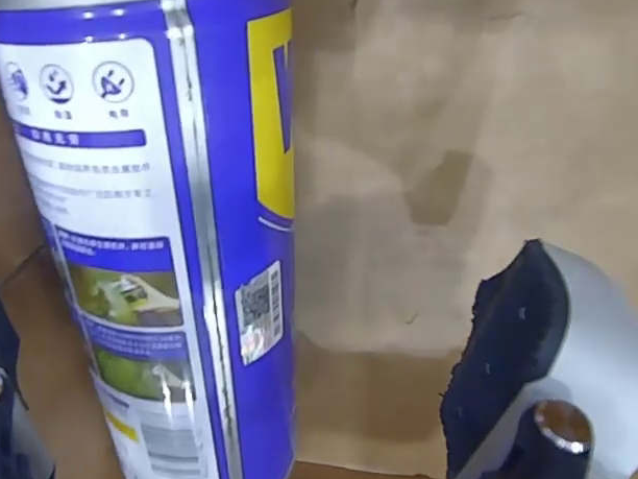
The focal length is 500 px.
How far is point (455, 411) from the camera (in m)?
0.095
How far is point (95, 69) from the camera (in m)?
0.080
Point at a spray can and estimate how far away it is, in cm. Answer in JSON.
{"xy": [140, 36], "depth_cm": 7.7}
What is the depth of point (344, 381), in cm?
19.4
